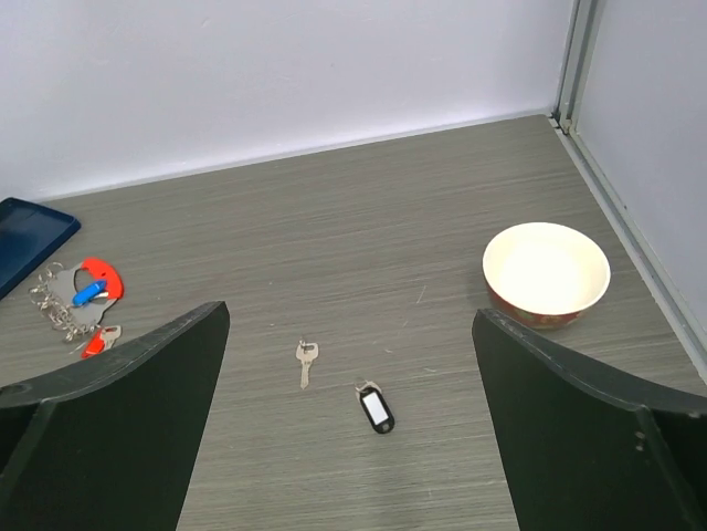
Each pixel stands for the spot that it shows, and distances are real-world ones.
distance between the spot at pixel (505, 97) and the spot at pixel (460, 476): 22.4 in.
the spot at pixel (460, 476) camera depth: 14.6 in.
depth at the spot at pixel (140, 178): 30.2 in.
the spot at pixel (264, 191) z distance from camera: 26.3 in.
the spot at pixel (387, 208) camera distance: 23.5 in.
lens-to-spot at pixel (494, 490) distance: 14.1 in.
lens-to-spot at pixel (335, 347) distance: 18.6 in.
